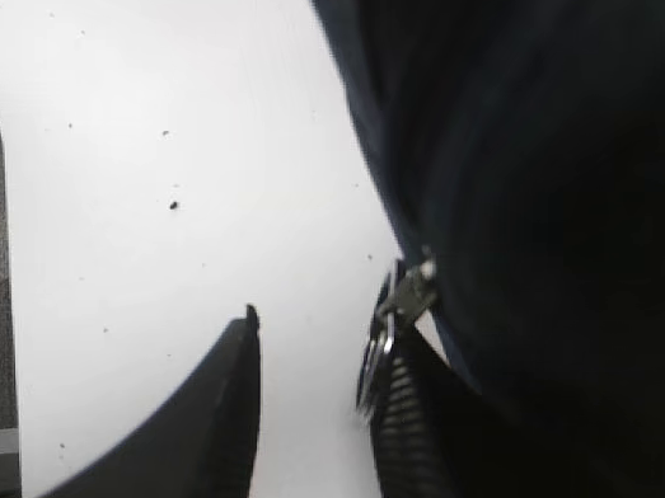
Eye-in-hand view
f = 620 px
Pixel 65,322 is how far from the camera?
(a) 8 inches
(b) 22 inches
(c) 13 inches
(a) 8 inches
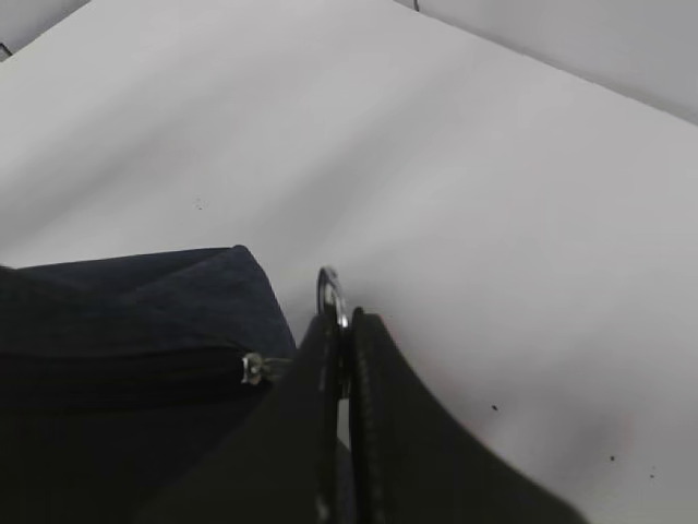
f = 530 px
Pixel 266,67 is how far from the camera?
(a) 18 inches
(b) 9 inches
(a) 18 inches
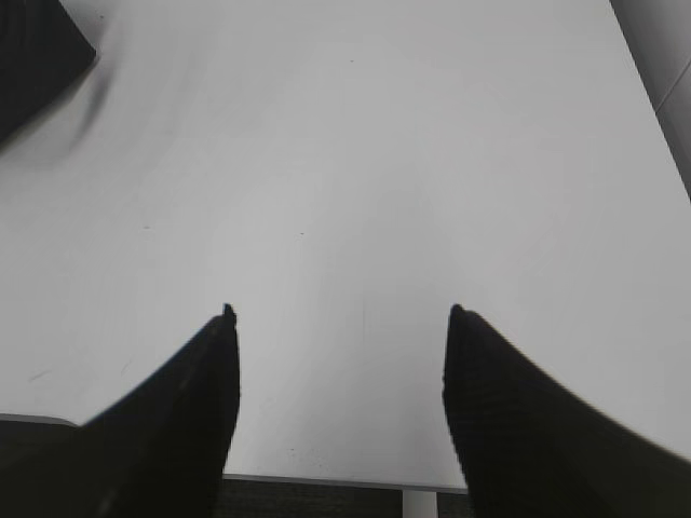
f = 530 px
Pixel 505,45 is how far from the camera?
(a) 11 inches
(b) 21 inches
(b) 21 inches
